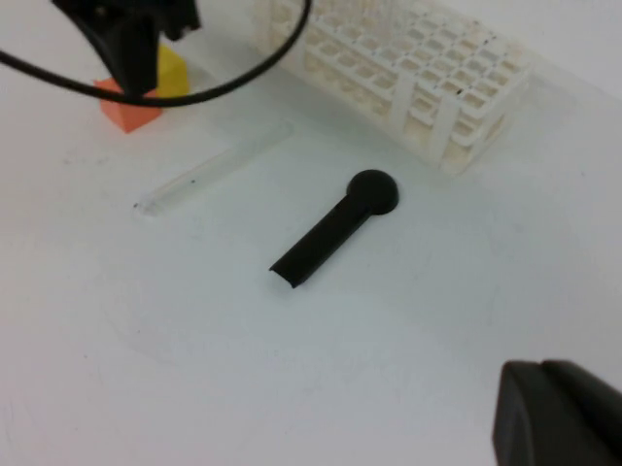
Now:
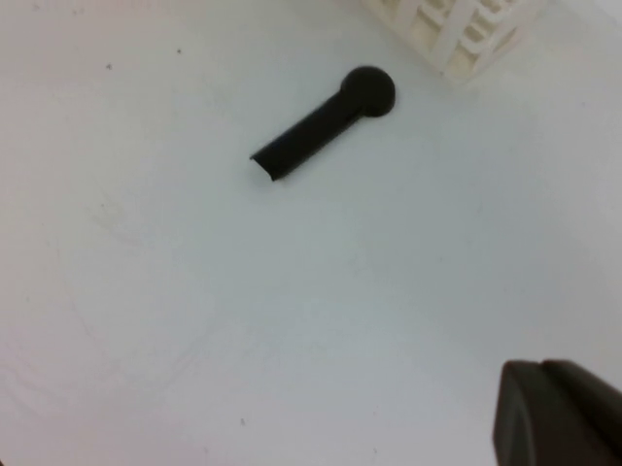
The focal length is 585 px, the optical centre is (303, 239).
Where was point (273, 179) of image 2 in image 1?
[293, 285]
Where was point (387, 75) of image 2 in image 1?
[388, 175]
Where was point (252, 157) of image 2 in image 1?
[271, 269]
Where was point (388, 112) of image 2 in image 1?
[394, 207]
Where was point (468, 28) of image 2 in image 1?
[458, 123]
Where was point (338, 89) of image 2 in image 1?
[345, 195]
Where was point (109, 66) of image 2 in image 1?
[136, 203]
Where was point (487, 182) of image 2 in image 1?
[499, 261]
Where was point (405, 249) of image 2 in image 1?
[428, 338]
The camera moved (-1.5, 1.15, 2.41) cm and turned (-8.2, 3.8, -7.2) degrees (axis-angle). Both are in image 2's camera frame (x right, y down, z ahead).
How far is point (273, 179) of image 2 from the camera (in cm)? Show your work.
Match in image 1: (293, 285)
Lens distortion: small
Without the rotation = (293, 285) rotated by (8.2, -3.8, 7.2) degrees = (254, 197)
Shift in x = 254 - 273 = -19 px
Pixels from centre = 254 - 303 = -49 px
Depth = (focal length · move right - pixels from centre · move ahead) / shift = (585 · (-1.5) - (-49) · 2.41) / (-19) = (-877.5 - (-118.09)) / (-19) = -759.41 / (-19) = 40.0 cm
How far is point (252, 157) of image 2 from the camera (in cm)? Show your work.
Match in image 1: (271, 269)
Lens distortion: small
Without the rotation = (271, 269) rotated by (8.2, -3.8, 7.2) degrees = (233, 178)
Shift in y = 178 - 157 = 21 px
Pixels from centre = 178 - 239 = -61 px
Depth = (focal length · move down - pixels from centre · move ahead) / shift = (585 · 1.15 - (-61) · 2.41) / 21 = (672.75 - (-147.01)) / 21 = 819.76 / 21 = 39.0 cm
